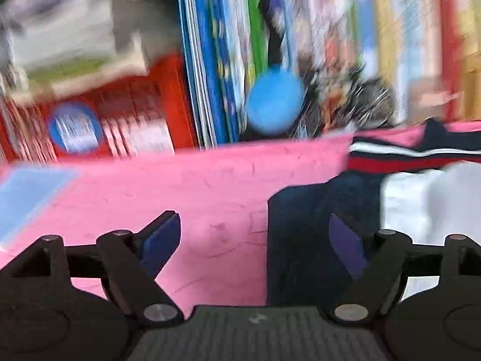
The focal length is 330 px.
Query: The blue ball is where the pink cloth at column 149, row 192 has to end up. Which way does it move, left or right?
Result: right
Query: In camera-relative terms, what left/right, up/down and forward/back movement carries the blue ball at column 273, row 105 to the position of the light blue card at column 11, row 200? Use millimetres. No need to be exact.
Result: left by 356 mm, down by 123 mm, back by 27 mm
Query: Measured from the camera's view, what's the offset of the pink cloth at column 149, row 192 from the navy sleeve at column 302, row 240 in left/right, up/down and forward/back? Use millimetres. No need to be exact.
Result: left by 146 mm, up by 11 mm, forward by 125 mm
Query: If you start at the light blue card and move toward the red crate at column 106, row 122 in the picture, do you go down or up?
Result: up
